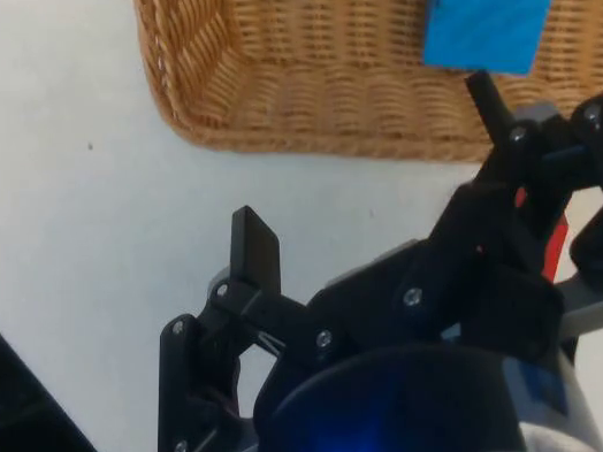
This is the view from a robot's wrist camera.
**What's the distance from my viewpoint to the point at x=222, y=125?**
~0.371 m

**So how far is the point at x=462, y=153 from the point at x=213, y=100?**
~0.133 m

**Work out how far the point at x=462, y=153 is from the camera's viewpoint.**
~0.363 m

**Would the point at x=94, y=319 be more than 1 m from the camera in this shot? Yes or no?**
no

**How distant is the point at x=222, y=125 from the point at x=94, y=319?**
~0.250 m

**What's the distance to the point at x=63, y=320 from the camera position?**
~0.552 m

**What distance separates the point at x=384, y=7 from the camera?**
~0.375 m

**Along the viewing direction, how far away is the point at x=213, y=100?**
~0.377 m

